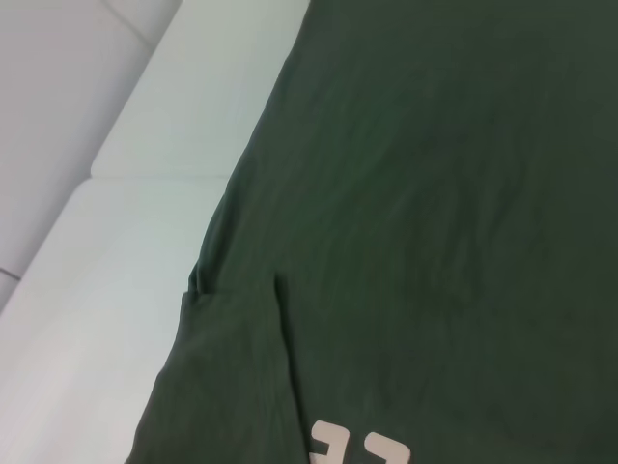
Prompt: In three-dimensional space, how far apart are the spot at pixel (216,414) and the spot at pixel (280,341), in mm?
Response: 71 mm

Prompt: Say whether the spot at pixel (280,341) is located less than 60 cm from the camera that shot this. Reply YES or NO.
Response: YES

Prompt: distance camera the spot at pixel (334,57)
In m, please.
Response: 0.588 m

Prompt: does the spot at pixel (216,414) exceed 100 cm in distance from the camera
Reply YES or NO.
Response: NO

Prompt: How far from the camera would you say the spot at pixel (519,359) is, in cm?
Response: 33.1 cm

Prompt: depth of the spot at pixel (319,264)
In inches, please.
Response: 18.0 in

